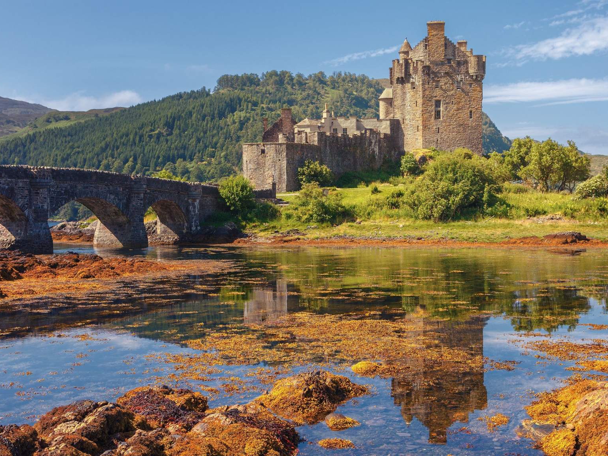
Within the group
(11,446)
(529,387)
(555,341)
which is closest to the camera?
(11,446)

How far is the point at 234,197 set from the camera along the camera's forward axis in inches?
2410

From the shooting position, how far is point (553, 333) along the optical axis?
15793 mm

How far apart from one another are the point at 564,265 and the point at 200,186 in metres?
35.1

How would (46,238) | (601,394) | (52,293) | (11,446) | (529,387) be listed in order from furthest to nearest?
(46,238), (52,293), (529,387), (601,394), (11,446)

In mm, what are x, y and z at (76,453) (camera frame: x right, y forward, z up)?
(-2650, 7742, -2618)

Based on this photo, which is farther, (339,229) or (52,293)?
(339,229)

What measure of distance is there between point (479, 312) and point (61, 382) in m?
11.5

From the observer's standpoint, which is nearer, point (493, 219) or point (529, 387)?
point (529, 387)

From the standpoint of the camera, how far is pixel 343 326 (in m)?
16.8

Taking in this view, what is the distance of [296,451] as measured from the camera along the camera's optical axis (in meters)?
8.95

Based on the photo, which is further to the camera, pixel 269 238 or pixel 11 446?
pixel 269 238

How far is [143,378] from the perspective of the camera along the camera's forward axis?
39.4 ft

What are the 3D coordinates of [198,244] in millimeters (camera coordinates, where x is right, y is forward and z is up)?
(-8754, 55074, -1358)

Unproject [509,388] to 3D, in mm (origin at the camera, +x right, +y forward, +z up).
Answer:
(3474, 11287, -2718)

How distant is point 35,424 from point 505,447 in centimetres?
634

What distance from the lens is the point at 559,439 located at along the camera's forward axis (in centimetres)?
893

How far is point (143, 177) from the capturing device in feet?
168

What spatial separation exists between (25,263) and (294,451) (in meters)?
23.7

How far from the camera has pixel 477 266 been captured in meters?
31.9

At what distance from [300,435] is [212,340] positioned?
6051 millimetres

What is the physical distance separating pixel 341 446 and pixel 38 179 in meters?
35.1

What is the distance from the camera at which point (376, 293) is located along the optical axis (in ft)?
74.5
